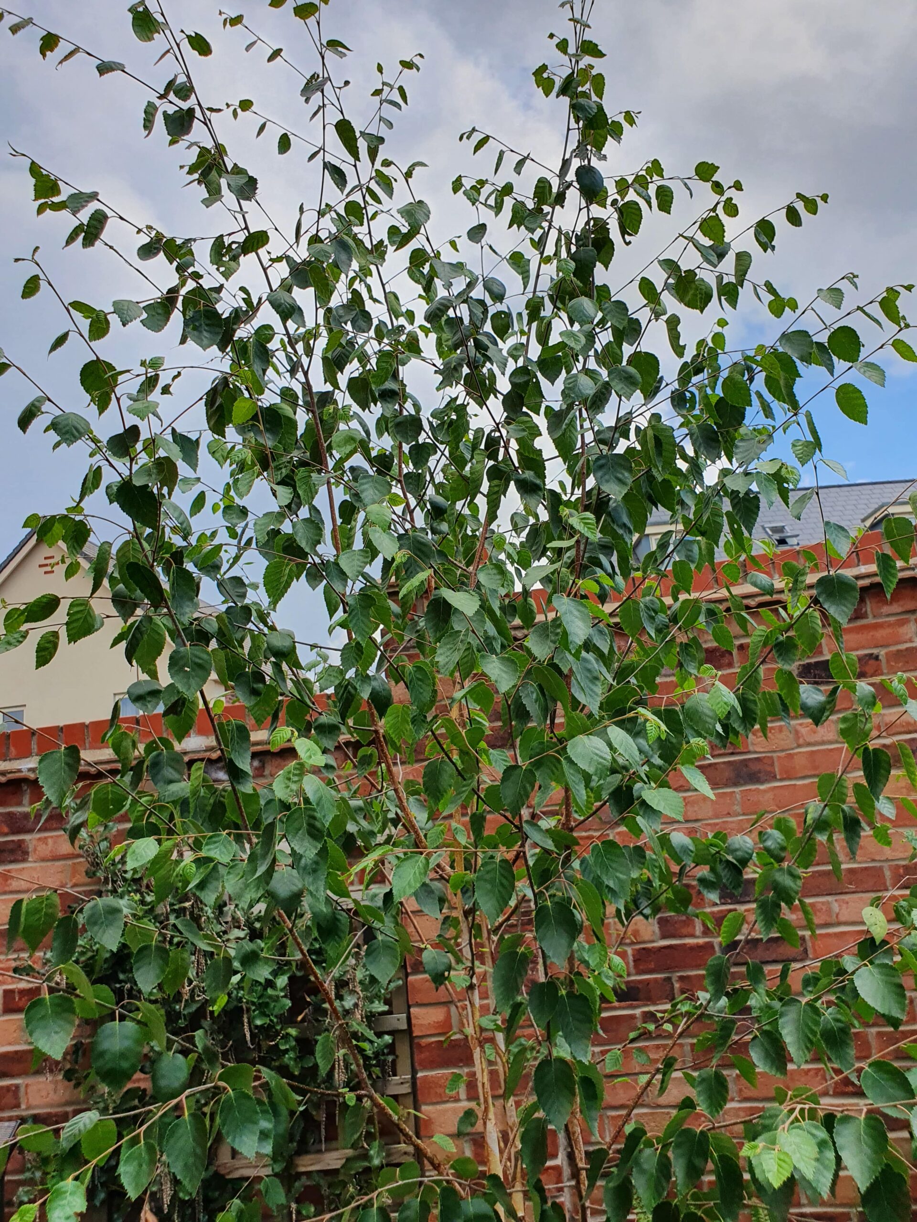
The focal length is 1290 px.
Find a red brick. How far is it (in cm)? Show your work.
Position in the image: (670, 957)
Edges: (631, 961), (715, 951)
Size in pixels = √((715 − 631)² + (961 − 951)²) = 85 px
Physical size ≈ 20.5 cm
Depth = focal length × physical size ÷ size in pixels = 1290 × 20.5 ÷ 85 = 311.1 cm
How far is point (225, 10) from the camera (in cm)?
258.1
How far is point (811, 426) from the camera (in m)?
2.232
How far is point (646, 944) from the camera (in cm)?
311.9
